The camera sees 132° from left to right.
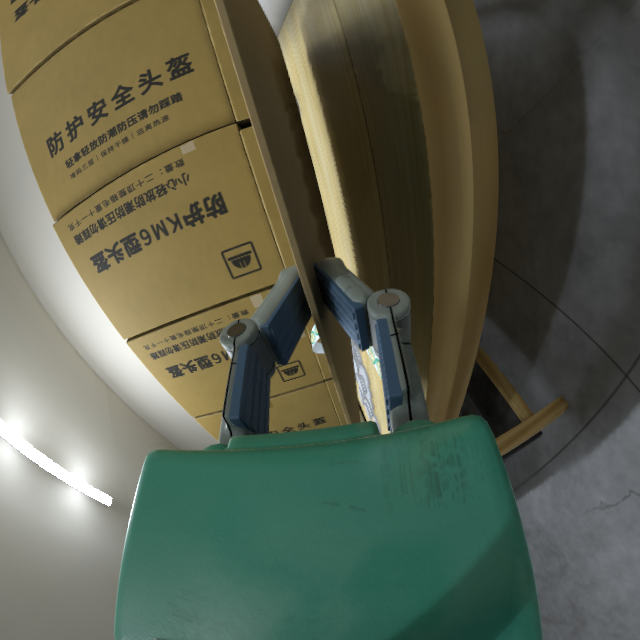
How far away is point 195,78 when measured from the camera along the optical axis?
61.3 centimetres

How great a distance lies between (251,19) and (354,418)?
254 millimetres

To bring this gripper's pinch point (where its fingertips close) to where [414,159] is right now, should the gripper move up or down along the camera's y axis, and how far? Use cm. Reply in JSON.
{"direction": "up", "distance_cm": 7.9}

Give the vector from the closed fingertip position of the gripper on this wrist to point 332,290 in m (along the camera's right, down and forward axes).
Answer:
(0.007, 0.001, -0.018)

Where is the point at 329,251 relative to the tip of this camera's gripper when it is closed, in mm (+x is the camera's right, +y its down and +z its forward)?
(11, -53, 135)

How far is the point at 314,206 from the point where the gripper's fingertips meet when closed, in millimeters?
96

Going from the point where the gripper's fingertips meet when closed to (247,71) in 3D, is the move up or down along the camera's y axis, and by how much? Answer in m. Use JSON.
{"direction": "up", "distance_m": 0.061}

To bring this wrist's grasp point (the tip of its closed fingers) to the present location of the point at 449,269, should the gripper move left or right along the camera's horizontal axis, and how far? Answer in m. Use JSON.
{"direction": "right", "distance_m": 0.087}

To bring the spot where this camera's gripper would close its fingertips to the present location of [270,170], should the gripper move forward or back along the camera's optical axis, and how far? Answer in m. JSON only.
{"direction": "back", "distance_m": 0.050}

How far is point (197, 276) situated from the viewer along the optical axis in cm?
104.0

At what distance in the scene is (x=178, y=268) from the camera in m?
0.999

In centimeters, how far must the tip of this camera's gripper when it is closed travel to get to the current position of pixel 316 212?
9.9

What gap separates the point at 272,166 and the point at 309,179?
135 mm

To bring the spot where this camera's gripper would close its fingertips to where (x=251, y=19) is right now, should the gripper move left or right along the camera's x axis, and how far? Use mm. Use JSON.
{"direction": "left", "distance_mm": 30}

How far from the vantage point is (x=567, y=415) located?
0.740m

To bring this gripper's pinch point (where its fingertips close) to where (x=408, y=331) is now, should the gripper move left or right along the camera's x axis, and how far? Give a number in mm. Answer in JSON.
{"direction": "right", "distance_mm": 33}

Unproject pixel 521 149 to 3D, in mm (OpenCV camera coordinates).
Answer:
(675, -571, 629)

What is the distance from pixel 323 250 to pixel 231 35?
0.154 metres

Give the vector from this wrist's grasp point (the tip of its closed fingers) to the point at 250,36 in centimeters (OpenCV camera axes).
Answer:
(-2.5, -9.8, -6.1)

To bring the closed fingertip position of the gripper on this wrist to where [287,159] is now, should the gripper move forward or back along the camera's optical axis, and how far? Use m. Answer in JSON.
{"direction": "back", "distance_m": 0.023}
